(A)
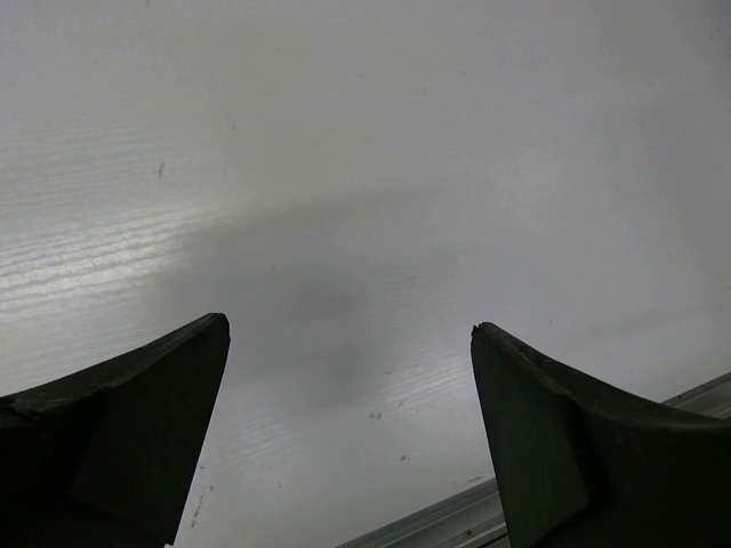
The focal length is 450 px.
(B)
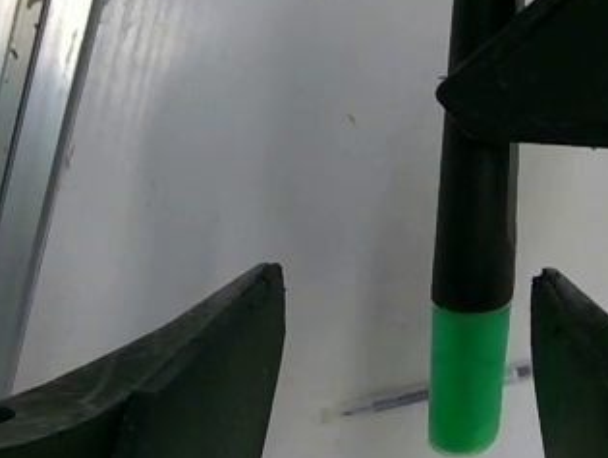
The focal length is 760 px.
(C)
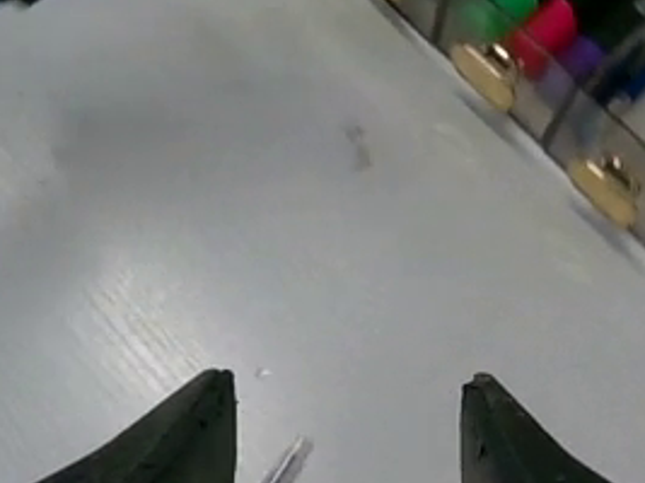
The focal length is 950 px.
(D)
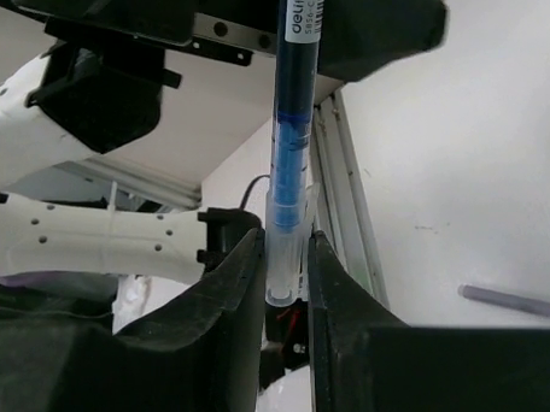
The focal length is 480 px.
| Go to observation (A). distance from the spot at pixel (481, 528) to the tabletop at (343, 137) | 32.3 centimetres |
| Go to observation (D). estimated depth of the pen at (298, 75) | 10.7 centimetres |
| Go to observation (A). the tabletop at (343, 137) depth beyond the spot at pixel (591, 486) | 22.7 centimetres |
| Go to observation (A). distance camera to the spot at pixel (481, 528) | 36.2 centimetres |
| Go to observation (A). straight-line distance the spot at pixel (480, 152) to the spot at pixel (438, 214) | 5.9 centimetres |
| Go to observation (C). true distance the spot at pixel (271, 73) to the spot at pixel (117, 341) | 15.5 centimetres |
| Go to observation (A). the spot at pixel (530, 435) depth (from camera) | 9.6 centimetres |
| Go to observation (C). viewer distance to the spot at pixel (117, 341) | 44.1 centimetres |
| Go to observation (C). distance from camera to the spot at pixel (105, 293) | 44.8 centimetres |
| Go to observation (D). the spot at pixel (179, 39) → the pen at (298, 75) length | 8.5 centimetres |
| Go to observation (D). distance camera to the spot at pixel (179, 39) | 17.5 centimetres |
